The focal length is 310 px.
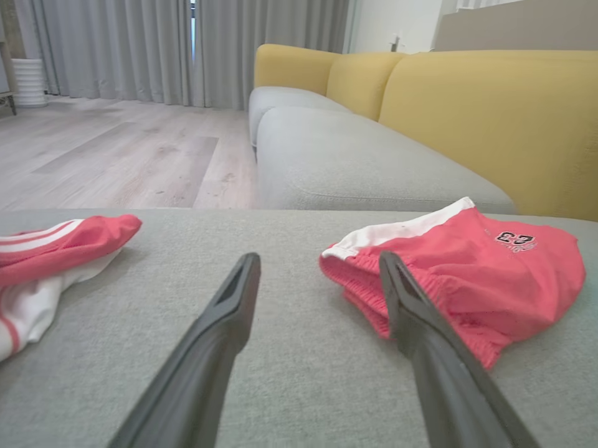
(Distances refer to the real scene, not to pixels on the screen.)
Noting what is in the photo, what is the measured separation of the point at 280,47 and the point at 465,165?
2.152 m

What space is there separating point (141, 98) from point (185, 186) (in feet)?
7.926

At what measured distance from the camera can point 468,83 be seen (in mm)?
943

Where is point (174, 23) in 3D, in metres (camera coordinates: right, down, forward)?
(-1.176, -1.901, 2.983)

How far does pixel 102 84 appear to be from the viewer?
311.9 cm

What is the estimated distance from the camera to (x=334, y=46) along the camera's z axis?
3.251 meters

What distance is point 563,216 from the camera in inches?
25.51

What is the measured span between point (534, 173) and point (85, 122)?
2.645m

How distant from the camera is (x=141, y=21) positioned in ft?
9.675

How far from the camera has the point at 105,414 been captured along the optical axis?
15.1 centimetres

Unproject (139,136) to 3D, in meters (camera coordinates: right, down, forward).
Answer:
(-1.031, -0.566, 2.050)

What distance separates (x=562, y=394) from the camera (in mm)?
176

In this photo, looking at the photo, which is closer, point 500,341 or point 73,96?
point 500,341

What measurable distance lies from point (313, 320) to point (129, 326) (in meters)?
0.122

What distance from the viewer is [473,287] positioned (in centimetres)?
18.7

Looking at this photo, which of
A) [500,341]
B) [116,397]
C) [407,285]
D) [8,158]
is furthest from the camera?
[8,158]

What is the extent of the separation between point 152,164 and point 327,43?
8.227 ft

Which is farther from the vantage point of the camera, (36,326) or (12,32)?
(12,32)

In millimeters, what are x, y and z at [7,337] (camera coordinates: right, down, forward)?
(-166, 65, 174)

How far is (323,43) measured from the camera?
127.07 inches

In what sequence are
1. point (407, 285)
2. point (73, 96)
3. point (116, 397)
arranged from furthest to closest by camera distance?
point (73, 96) > point (116, 397) > point (407, 285)

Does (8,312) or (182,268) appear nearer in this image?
(8,312)

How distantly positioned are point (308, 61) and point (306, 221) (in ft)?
8.215
